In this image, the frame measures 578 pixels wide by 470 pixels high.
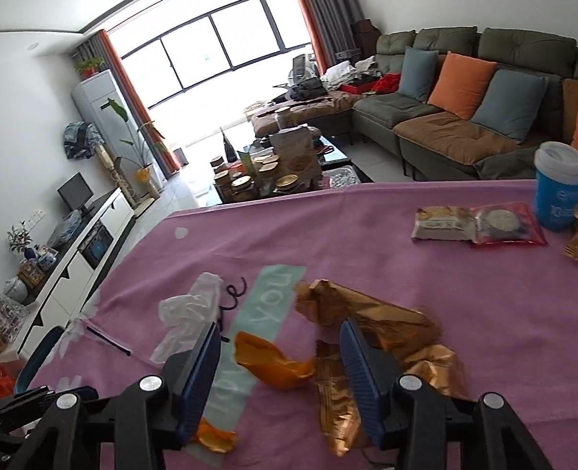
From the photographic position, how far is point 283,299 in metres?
0.248

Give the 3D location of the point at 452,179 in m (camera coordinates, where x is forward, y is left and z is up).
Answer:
(1.103, -0.692, 0.246)

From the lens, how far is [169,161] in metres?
3.395

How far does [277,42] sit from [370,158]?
3195mm

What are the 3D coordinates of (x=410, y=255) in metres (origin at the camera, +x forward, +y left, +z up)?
(0.238, -0.105, -0.017)

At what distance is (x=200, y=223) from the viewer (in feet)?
1.374

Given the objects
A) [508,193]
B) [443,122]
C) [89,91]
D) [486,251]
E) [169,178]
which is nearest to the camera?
[486,251]

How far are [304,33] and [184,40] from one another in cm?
186.6

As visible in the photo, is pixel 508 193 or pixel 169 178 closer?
pixel 508 193

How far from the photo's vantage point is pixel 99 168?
2.757 metres

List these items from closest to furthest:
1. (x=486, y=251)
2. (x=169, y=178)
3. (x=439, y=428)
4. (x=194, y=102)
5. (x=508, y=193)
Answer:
(x=439, y=428)
(x=486, y=251)
(x=508, y=193)
(x=169, y=178)
(x=194, y=102)

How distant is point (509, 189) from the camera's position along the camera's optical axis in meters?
0.251

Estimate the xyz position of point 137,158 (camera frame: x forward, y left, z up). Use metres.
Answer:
(2.953, 1.704, 0.892)

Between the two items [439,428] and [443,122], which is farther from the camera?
[443,122]

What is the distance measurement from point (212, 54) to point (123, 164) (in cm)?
240.0

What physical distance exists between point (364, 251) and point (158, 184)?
3348mm

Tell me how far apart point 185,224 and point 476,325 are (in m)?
0.401

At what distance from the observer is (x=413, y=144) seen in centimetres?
136.5

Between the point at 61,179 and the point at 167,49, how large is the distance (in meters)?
2.879

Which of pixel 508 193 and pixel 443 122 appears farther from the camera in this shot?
pixel 443 122

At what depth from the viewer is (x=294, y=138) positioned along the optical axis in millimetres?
1079

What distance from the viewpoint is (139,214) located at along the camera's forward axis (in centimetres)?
275.6

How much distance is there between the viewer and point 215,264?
315mm
